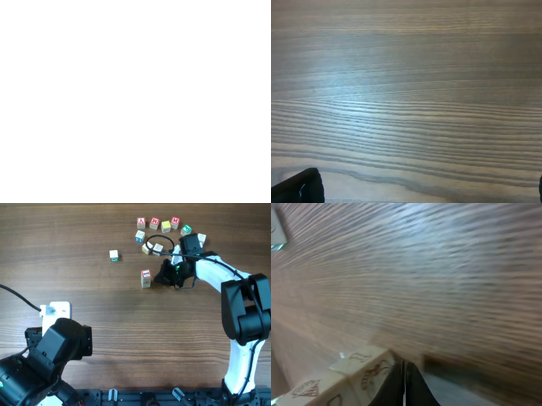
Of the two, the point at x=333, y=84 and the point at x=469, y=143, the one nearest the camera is the point at x=469, y=143.
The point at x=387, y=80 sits 389 millimeters from the camera.
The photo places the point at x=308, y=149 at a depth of 394 millimeters.
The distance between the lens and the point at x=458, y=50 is 376 millimeters.
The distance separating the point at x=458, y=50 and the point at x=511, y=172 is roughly 208 millimeters.
